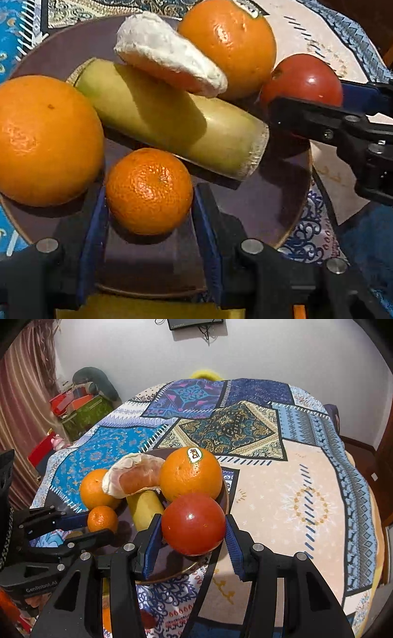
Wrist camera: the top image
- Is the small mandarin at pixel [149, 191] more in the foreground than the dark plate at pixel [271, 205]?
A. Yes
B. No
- A. Yes
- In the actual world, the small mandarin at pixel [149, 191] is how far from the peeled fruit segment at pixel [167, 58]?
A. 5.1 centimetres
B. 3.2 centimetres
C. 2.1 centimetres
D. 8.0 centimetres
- A. 5.1 centimetres
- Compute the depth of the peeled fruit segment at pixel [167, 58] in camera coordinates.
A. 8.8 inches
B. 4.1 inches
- B. 4.1 inches
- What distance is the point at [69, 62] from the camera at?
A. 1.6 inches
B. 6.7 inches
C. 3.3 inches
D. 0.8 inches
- B. 6.7 inches
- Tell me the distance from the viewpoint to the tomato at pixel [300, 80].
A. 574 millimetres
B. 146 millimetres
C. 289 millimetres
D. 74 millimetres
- B. 146 millimetres
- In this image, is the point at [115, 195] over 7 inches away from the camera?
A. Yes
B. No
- B. No
